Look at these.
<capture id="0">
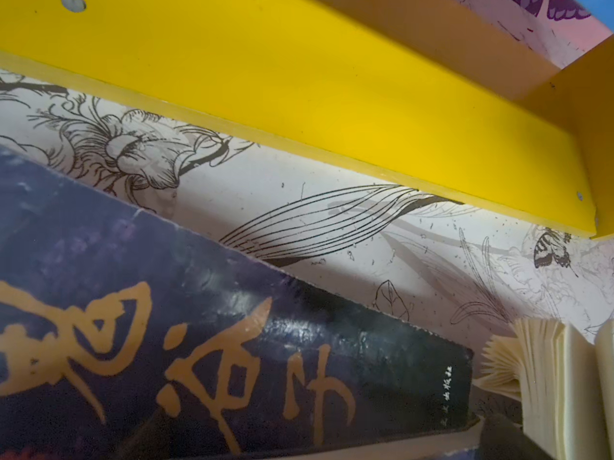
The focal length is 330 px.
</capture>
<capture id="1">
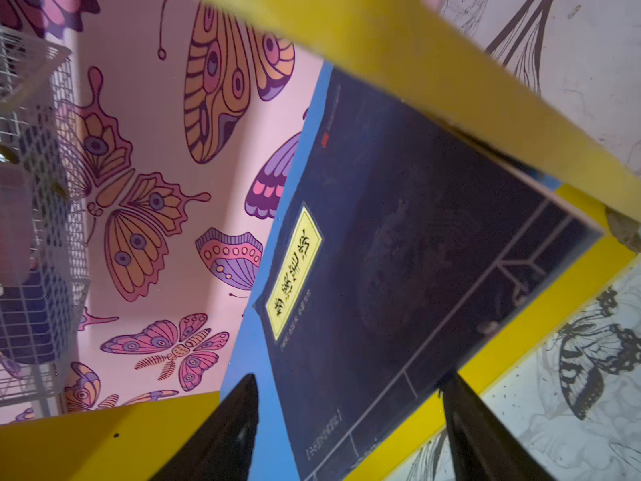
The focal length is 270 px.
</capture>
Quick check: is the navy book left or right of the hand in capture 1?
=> right
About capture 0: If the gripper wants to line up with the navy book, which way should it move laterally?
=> left
